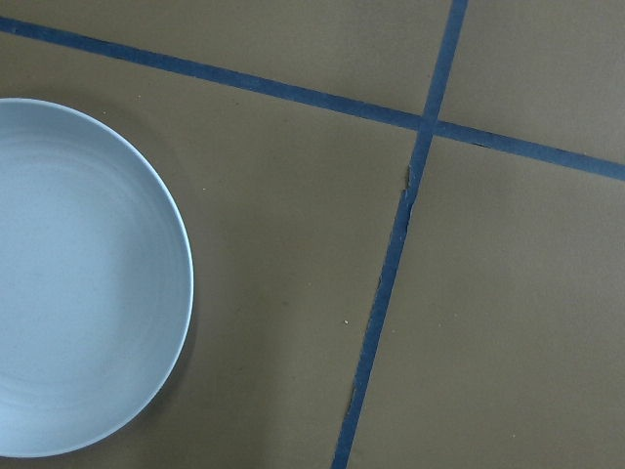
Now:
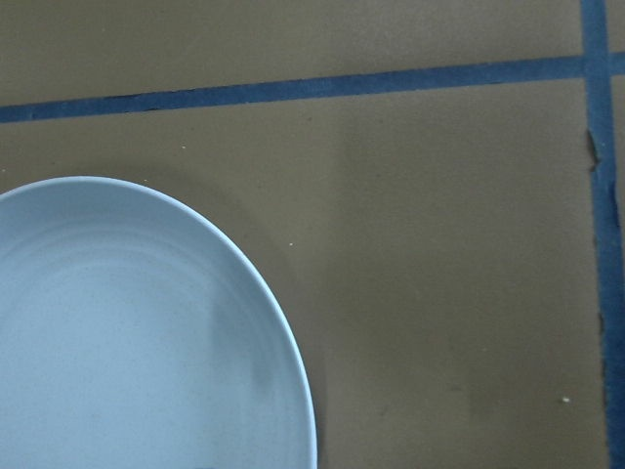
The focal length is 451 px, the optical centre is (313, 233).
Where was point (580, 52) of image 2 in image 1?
[421, 113]
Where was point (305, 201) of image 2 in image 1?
[220, 161]
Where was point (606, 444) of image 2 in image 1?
[361, 350]
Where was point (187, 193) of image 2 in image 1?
[135, 132]
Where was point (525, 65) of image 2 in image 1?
[385, 112]
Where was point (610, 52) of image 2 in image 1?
[438, 119]
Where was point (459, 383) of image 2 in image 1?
[289, 301]
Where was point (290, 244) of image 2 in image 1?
[203, 188]
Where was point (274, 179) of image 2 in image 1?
[202, 139]
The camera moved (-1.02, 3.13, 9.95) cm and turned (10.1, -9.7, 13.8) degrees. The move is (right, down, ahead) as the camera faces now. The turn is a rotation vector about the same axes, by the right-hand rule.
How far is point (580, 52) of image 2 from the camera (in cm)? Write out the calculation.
Same point in image 1: (421, 113)
Lens distortion: small
Without the rotation = (421, 113) rotated by (-10.1, 9.7, -13.8) degrees = (476, 159)
Parallax in y = 159 − 52 = 107 px
Pixels from centre = 159 − 233 = -74 px
Depth = (focal length × move down − pixels from centre × move ahead) / parallax = (451 × 3.13 − (-74) × 9.95) / 107 = (1411.63 − (-736.3)) / 107 = 2147.93 / 107 = 20.1 cm
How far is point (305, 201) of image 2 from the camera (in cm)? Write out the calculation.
Same point in image 1: (220, 161)
Lens distortion: small
Without the rotation = (220, 161) rotated by (-10.1, 9.7, -13.8) degrees = (293, 256)
Parallax in y = 256 − 201 = 55 px
Pixels from centre = 256 − 233 = 23 px
Depth = (focal length × move down − pixels from centre × move ahead) / parallax = (451 × 3.13 − 23 × 9.95) / 55 = (1411.63 − 228.85) / 55 = 1182.78 / 55 = 21.5 cm
